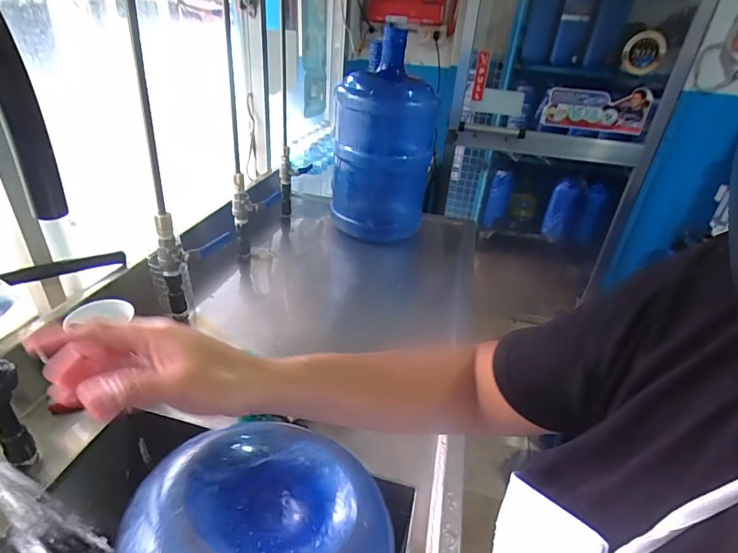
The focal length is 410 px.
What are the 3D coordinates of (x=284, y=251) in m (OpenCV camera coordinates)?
(-0.249, -0.074, 1.219)

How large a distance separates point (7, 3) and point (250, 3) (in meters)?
0.638

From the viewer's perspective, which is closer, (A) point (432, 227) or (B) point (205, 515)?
(B) point (205, 515)

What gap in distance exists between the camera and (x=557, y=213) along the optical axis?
208.5 cm

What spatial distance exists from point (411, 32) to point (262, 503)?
1.804 m

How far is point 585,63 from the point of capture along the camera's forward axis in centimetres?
233.3

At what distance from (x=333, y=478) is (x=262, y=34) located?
45.89 inches

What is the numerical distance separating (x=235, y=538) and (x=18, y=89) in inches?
14.52

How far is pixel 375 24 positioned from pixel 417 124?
1066 mm

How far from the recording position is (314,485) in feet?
1.477

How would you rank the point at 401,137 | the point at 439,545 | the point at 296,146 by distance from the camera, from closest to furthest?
1. the point at 439,545
2. the point at 401,137
3. the point at 296,146

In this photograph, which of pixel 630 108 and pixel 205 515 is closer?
pixel 205 515

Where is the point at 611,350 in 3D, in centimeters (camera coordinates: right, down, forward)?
(15.5, 4.7, 26.5)

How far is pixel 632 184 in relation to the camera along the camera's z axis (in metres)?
1.875

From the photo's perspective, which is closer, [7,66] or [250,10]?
[7,66]

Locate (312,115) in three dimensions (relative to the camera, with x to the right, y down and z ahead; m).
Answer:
(-0.202, -0.577, 1.487)

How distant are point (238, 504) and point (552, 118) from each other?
197.7cm

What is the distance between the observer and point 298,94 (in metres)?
1.351

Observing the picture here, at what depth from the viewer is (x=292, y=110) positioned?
4.303ft

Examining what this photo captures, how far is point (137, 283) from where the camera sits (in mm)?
723

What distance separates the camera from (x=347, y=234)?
1085 millimetres

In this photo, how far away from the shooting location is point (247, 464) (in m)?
0.450

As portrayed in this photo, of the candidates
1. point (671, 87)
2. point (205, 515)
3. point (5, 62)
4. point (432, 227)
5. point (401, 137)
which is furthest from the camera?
point (671, 87)
